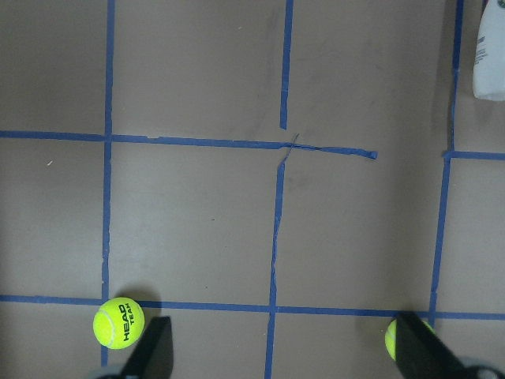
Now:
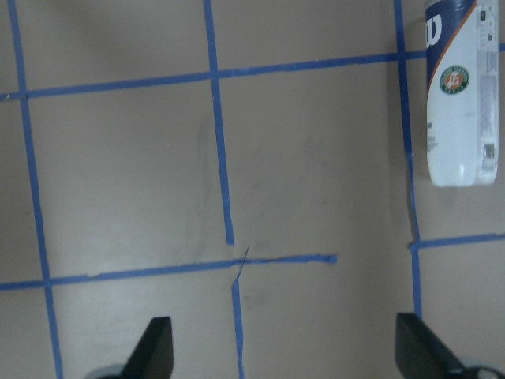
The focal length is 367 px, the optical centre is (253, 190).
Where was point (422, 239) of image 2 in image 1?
[456, 150]
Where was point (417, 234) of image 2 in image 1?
[452, 144]
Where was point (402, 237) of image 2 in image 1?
[438, 145]
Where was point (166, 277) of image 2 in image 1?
[219, 149]
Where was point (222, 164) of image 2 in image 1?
[287, 52]
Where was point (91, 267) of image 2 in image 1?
[151, 130]
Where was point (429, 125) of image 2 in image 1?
[480, 39]
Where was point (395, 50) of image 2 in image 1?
out of view
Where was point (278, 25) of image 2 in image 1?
out of view
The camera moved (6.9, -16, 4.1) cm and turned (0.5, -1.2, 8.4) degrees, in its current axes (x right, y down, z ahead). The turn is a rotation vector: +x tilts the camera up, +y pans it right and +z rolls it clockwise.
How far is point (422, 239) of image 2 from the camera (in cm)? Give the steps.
Same point in image 1: (456, 150)
Lens distortion: small
With the camera's turn undone = (456, 150) rotated by (-0.5, 1.2, -8.4) degrees = (458, 123)
Shift in y = 123 - 239 = -116 px
Pixels from centre = 123 - 190 = -67 px
Depth = (focal length * move down - pixels from centre * move ahead) / shift = (367 * (-16) - (-67) * 4.1) / (-116) = (-5872 - (-274.7)) / (-116) = -5597.3 / (-116) = 48.3 cm
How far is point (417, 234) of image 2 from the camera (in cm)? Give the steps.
Same point in image 1: (452, 144)
Lens distortion: small
With the camera's turn undone = (452, 144) rotated by (-0.5, 1.2, -8.4) degrees = (453, 117)
Shift in y = 117 - 234 = -117 px
Pixels from centre = 117 - 190 = -73 px
Depth = (focal length * move down - pixels from centre * move ahead) / shift = (367 * (-16) - (-73) * 4.1) / (-117) = (-5872 - (-299.3)) / (-117) = -5572.7 / (-117) = 47.6 cm
